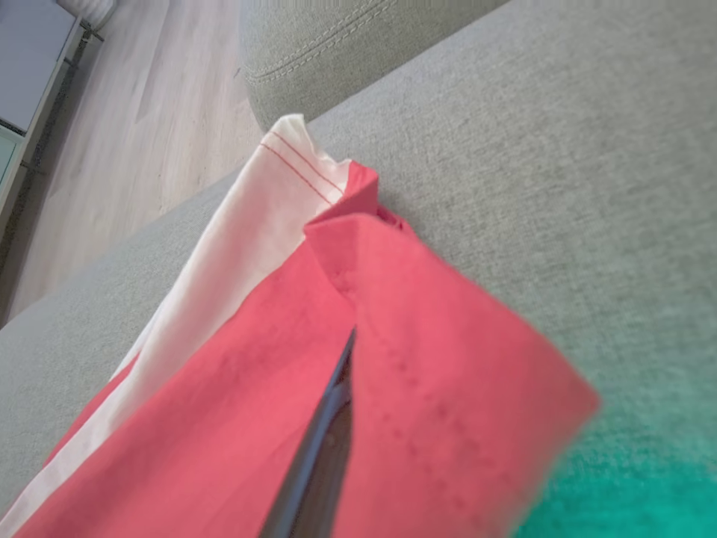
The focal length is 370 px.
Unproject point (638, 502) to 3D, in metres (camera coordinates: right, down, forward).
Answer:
(0.049, 0.041, 0.057)

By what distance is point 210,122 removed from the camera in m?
1.101

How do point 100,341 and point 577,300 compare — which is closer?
point 577,300

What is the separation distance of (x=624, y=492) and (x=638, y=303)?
1.41 inches

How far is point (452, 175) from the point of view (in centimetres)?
11.3

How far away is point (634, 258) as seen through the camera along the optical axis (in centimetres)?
7.4

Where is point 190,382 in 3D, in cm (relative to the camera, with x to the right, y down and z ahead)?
(-5.2, 3.5, 11.2)

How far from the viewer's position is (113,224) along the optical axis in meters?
1.242

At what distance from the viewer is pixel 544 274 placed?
0.083 m

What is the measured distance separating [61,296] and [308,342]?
284 mm

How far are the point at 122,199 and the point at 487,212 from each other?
1442mm

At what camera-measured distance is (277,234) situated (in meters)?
0.127

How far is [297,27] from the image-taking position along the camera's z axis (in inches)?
11.30

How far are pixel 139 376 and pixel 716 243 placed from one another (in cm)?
15.9

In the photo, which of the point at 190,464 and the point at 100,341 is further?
the point at 100,341

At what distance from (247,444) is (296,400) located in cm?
1.8

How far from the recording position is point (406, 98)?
147mm

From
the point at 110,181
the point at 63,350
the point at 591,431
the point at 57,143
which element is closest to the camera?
the point at 591,431

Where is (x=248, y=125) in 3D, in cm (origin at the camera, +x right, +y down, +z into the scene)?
(-27.9, -36.5, 97.9)

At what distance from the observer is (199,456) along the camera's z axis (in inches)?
4.09

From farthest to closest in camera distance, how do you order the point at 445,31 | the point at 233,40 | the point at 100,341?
the point at 233,40 > the point at 445,31 > the point at 100,341

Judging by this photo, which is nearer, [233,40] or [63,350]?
[63,350]

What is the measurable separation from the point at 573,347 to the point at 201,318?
0.109m
